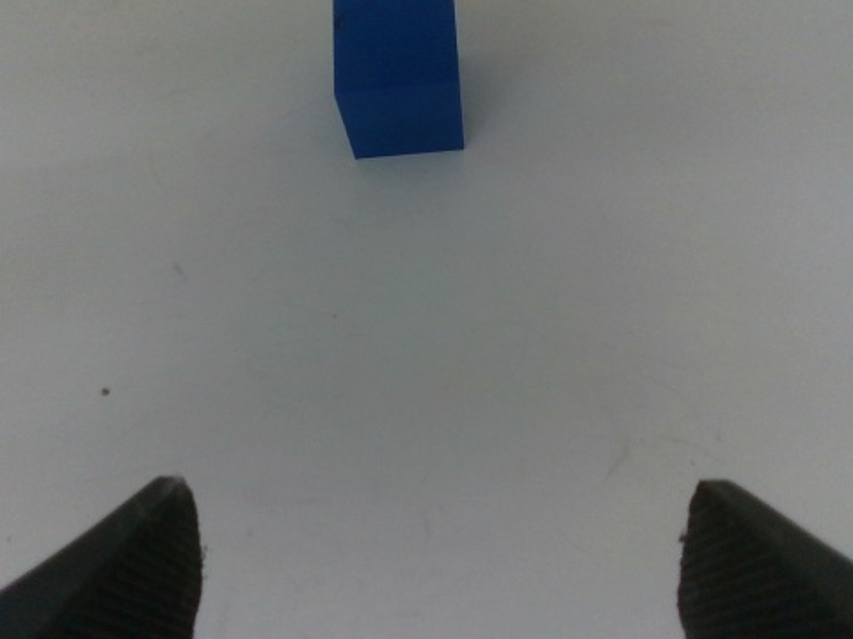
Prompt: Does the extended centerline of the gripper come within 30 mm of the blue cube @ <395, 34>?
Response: no

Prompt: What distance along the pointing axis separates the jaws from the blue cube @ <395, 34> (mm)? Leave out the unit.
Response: 242

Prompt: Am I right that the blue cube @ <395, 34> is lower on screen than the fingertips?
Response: no

